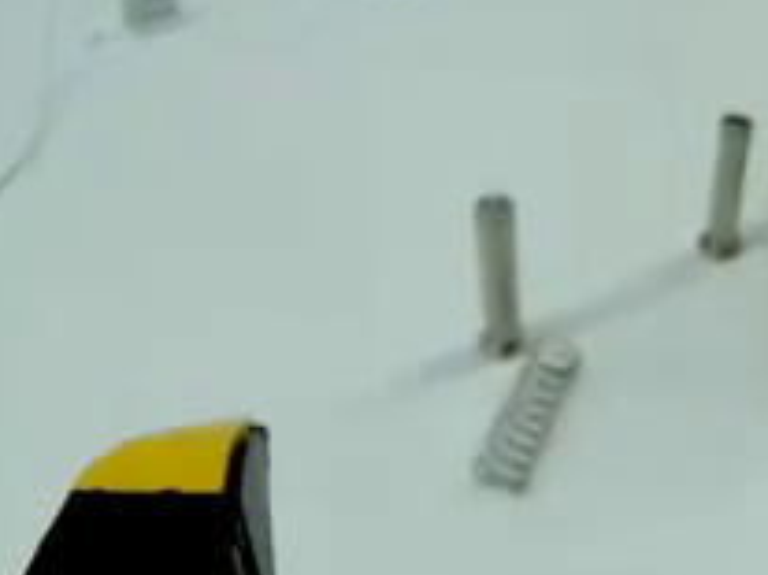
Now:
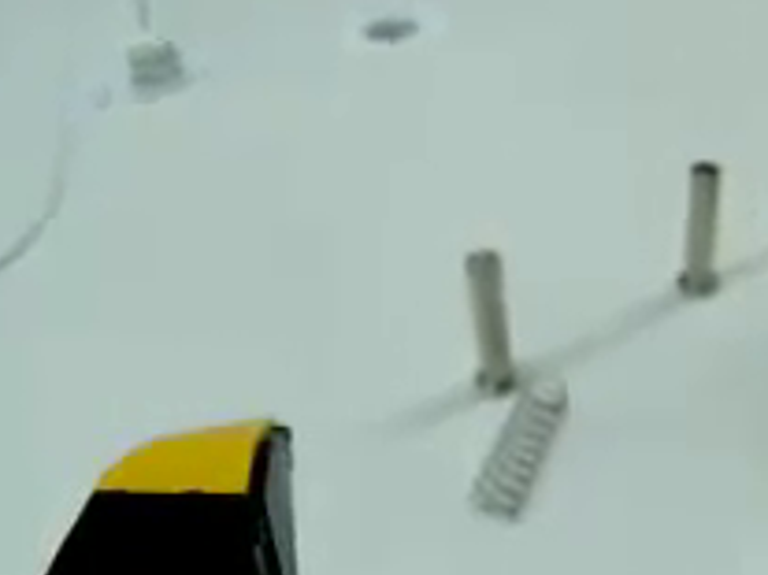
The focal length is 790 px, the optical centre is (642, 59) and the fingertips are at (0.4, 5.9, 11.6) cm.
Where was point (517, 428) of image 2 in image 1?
[524, 394]
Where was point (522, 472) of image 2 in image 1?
[528, 443]
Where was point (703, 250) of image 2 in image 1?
[728, 210]
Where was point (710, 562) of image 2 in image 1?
[730, 546]
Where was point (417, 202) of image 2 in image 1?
[414, 150]
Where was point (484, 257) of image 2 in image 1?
[496, 204]
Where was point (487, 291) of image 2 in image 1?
[498, 243]
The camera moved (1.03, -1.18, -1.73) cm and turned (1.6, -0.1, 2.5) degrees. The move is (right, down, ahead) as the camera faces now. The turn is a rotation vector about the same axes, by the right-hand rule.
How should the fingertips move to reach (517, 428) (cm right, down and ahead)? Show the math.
In image 1: (524, 394)
Lens distortion: too large to triangulate
Depth by eye: about 23.8 cm
Right of the camera: about -4.1 cm
Down from the camera: about 12.2 cm
From the fingertips = (right, down, depth) - fingertips = (-4.1, 12.2, 23.8) - (0.4, 5.9, 11.6) = (-4.5, 6.3, 12.2) cm
Would the fingertips close on that exact spot? no
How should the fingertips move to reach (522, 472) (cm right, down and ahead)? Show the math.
In image 1: (528, 443)
Lens distortion: too large to triangulate
Depth by eye: about 22.2 cm
Right of the camera: about -3.8 cm
Down from the camera: about 13.0 cm
From the fingertips = (right, down, depth) - fingertips = (-3.8, 13.0, 22.2) - (0.4, 5.9, 11.6) = (-4.2, 7.1, 10.6) cm
Would the fingertips close on that exact spot? no
